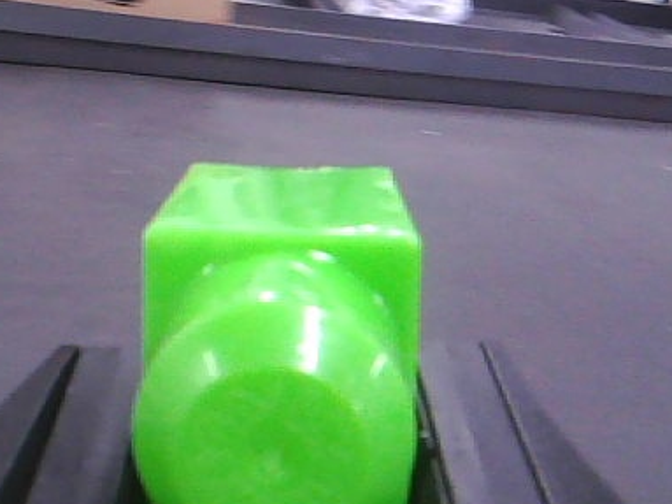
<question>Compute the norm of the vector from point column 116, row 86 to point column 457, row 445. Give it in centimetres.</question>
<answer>About 94.0 centimetres.</answer>
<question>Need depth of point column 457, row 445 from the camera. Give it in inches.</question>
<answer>About 3.9 inches.</answer>
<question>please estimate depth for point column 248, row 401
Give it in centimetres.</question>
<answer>About 9.1 centimetres.</answer>
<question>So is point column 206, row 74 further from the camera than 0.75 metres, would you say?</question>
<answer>Yes.</answer>
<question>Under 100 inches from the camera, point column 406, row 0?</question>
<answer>Yes.</answer>
